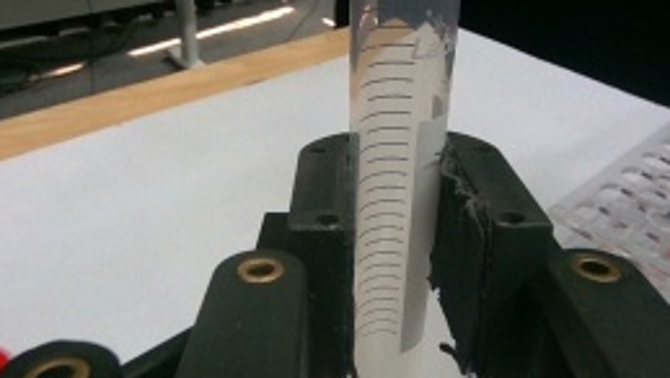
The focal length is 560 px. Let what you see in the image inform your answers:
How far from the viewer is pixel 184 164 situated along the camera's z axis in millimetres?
399

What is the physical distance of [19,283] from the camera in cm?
30.1

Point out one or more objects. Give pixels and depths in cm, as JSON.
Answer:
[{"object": "red-capped tube", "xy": [402, 112], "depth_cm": 7.9}]

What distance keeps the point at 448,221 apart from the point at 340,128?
37.2cm

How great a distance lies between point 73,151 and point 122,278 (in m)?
0.14

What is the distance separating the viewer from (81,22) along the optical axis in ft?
6.87

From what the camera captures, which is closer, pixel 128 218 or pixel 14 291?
pixel 14 291

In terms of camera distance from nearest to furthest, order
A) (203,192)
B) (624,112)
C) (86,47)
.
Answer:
(203,192) < (624,112) < (86,47)

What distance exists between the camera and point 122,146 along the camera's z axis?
41.3 centimetres

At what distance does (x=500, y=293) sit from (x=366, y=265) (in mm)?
29

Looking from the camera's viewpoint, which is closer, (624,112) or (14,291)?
(14,291)

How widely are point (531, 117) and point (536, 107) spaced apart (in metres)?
0.02

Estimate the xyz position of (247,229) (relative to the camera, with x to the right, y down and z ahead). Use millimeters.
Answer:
(-54, 24, 346)

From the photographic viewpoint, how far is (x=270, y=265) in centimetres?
6.8

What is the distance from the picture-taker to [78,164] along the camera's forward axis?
39.2 cm

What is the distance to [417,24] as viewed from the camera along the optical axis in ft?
0.24

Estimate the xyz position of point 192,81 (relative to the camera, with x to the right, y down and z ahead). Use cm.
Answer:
(-13.8, -10.5, 54.4)

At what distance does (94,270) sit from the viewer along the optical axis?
1.020ft
